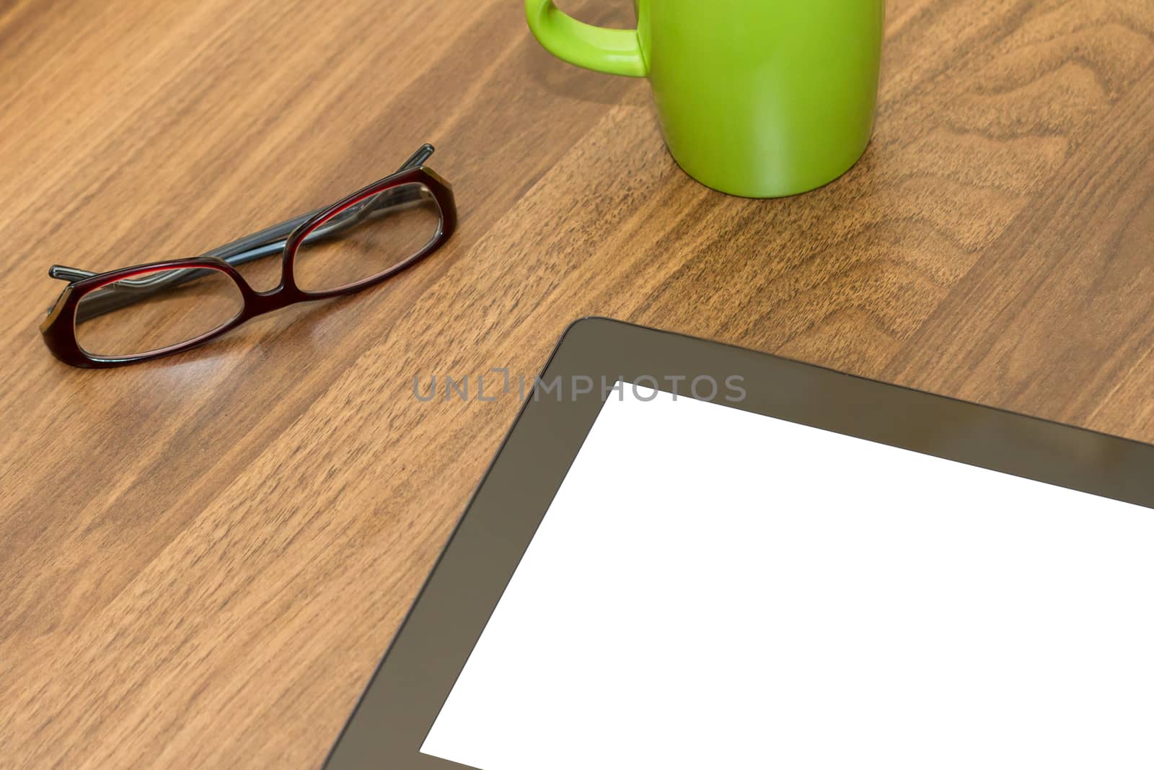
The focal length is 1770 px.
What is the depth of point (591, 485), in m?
0.51
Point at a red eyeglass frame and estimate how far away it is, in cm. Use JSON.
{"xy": [252, 300], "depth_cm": 55.0}
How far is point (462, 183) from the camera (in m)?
0.58
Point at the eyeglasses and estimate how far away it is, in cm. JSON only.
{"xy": [228, 296], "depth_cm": 56.6}
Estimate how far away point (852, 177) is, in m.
0.56
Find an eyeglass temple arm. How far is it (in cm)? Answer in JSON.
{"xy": [228, 250], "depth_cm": 56.6}
